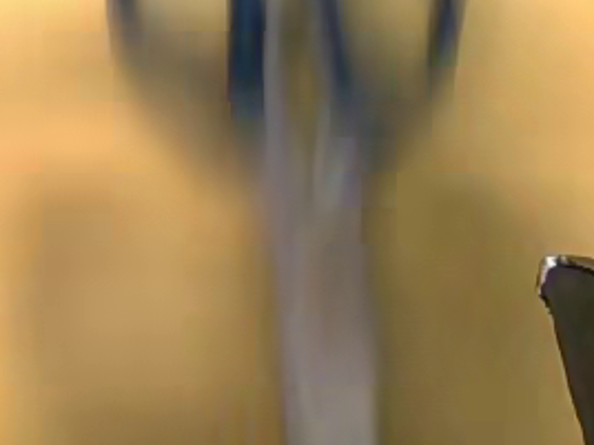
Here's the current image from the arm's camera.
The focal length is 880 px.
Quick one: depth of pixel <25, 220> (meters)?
0.139 metres

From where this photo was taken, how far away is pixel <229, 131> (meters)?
0.150 metres

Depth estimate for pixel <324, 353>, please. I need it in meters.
0.136 metres

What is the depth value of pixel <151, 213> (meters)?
0.143 metres

